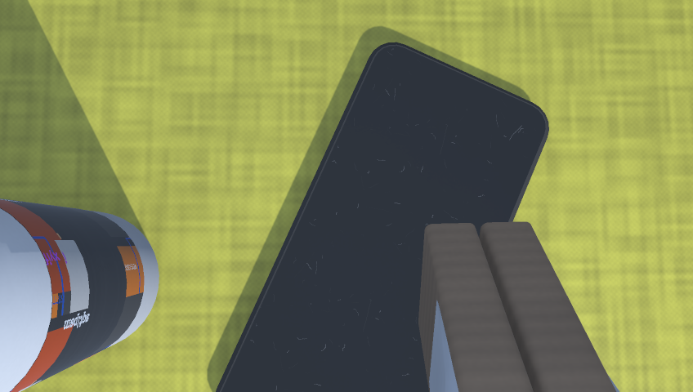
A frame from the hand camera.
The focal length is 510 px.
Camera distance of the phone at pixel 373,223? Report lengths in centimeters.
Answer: 17.3 cm
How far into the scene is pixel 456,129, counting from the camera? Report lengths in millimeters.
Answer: 177 mm
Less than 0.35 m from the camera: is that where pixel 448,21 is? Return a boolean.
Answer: True
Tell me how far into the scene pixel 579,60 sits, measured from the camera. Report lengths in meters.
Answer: 0.190 m
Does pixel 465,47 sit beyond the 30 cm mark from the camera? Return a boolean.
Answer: False
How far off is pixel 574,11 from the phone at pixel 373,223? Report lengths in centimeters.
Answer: 11.2 cm
